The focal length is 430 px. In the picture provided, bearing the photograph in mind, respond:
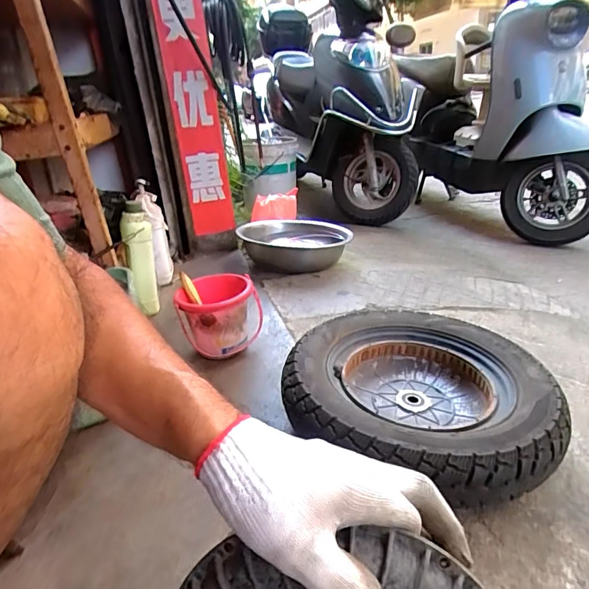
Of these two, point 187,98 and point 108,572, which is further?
point 187,98

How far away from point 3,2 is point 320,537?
97.0cm

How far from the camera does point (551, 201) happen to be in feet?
6.599

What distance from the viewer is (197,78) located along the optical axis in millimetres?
1313

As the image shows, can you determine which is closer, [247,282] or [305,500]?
[305,500]

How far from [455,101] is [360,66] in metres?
0.581

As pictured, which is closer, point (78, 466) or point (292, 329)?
point (78, 466)

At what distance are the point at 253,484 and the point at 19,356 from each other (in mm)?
137

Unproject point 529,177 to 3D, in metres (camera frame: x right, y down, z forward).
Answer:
(1.115, -0.555, 2.049)

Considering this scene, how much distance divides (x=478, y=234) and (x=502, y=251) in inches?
11.41

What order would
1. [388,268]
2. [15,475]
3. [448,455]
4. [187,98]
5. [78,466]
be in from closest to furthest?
1. [15,475]
2. [448,455]
3. [78,466]
4. [187,98]
5. [388,268]

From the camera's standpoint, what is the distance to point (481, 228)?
228.4 cm

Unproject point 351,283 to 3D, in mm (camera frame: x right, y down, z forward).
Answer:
(168, -31, 1268)

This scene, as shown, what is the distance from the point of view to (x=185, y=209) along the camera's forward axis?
57.26 inches

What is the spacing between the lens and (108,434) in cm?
71.3

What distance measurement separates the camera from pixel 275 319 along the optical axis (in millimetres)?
1045

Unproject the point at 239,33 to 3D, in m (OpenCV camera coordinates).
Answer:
(-0.203, -0.953, 1.582)

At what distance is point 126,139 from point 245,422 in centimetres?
142.2

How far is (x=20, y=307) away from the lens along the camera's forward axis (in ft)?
0.613

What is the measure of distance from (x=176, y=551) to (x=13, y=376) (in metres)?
0.418

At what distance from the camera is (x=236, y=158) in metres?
2.075

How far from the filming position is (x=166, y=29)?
124.4 cm

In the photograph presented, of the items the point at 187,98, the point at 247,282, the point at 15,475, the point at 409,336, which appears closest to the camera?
the point at 15,475
